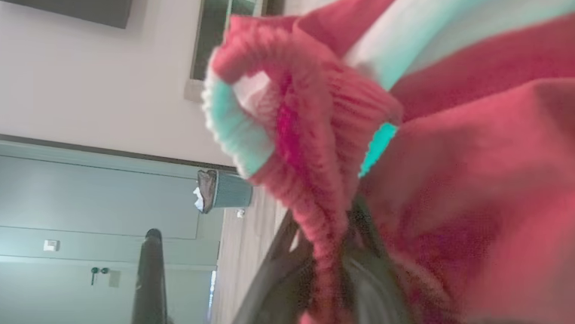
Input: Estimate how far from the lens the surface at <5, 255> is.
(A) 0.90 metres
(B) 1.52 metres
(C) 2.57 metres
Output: (C) 2.57 metres
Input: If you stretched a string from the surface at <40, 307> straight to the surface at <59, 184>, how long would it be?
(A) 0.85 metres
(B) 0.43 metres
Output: (A) 0.85 metres
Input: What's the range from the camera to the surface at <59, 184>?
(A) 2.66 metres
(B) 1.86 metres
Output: (A) 2.66 metres
